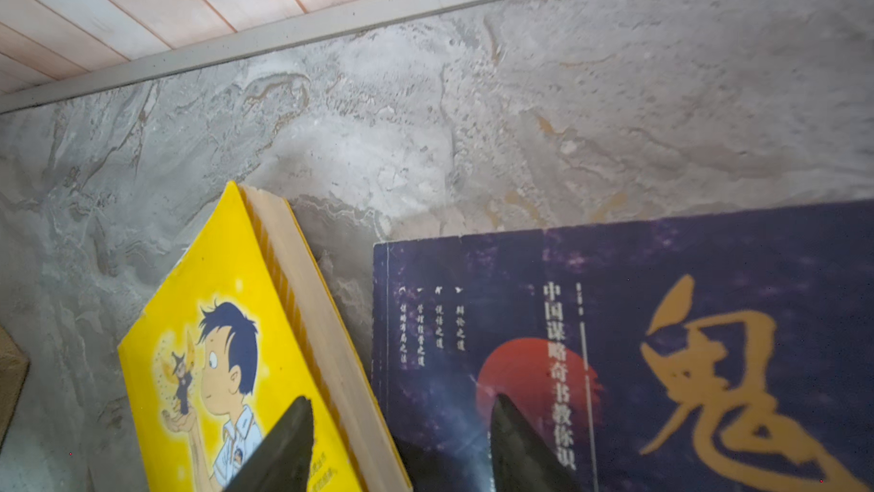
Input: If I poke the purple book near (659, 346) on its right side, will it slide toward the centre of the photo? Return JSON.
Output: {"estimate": "yes"}
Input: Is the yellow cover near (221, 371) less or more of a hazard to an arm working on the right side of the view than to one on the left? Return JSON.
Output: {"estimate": "less"}
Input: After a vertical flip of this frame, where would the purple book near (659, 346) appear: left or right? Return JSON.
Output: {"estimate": "right"}
